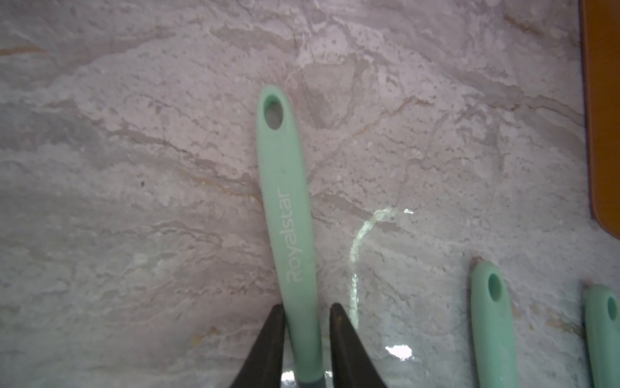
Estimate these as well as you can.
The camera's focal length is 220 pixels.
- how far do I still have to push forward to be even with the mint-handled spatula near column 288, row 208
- about 1 cm
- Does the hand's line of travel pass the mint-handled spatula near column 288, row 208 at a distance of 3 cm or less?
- no
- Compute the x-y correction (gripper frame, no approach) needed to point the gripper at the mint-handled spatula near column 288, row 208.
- left 1 cm and up 4 cm
